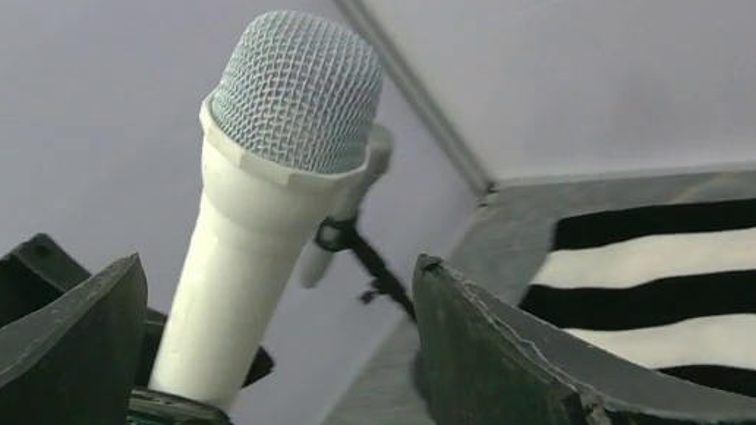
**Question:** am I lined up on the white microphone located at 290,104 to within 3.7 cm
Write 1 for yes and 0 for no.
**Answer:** 1

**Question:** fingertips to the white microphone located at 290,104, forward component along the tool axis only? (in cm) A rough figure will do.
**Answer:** 4

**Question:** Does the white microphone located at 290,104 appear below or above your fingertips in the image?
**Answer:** above

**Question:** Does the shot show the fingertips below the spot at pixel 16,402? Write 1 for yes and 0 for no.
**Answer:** 0

